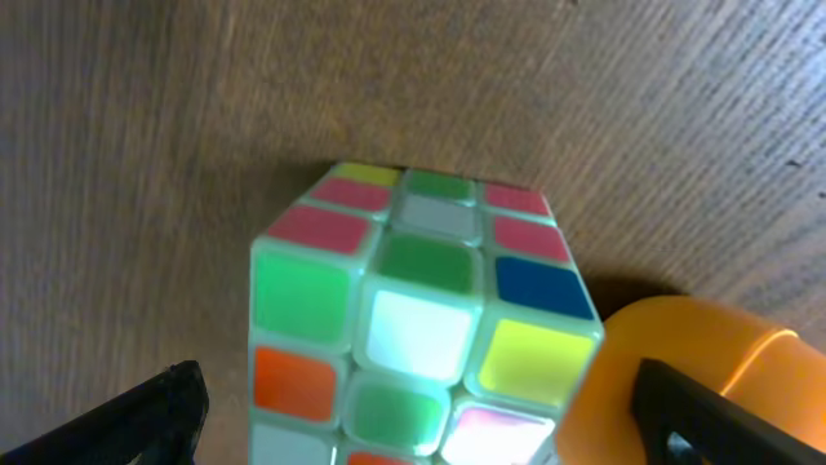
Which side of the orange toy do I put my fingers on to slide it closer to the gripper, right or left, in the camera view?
right

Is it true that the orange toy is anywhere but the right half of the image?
no

